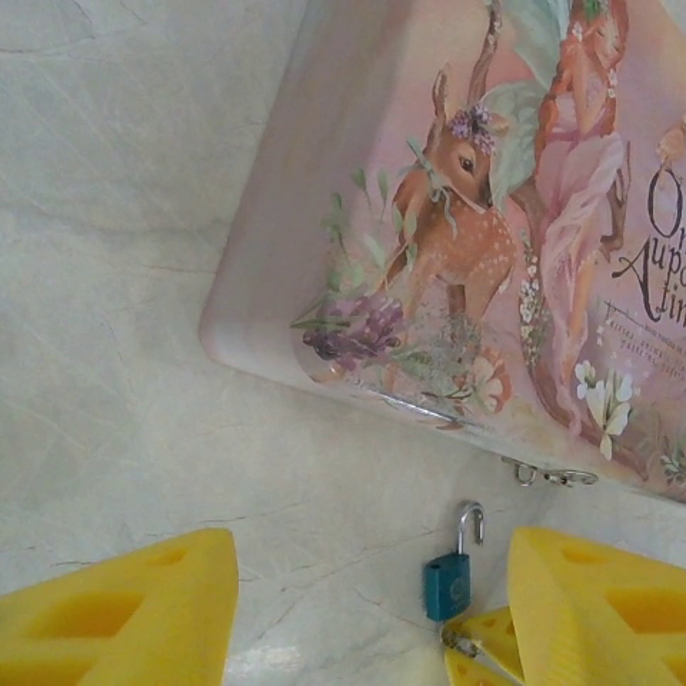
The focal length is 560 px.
Judging by the wrist camera, the tool tip reaches alignment with the pink tin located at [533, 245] by moving up.
Distance from the fingertips to the padlock: 181 mm.
The left/right displacement of the pink tin relative to the tool tip is 49 mm right.
Looking down the gripper's axis, the fingertips are behind the pink tin by 95 mm.
